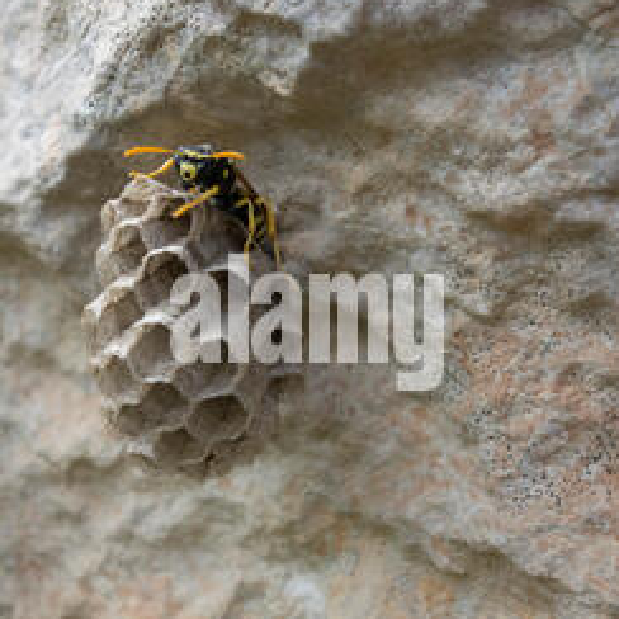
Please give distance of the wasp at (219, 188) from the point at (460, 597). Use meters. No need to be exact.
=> Around 0.04 meters.
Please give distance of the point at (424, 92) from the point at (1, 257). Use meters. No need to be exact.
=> Around 0.05 meters.
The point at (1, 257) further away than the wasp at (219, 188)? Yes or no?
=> Yes.
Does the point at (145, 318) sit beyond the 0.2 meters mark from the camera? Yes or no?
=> No.
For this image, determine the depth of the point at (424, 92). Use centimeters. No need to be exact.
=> Around 9 centimeters.
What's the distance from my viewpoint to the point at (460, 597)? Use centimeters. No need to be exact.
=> Around 10 centimeters.
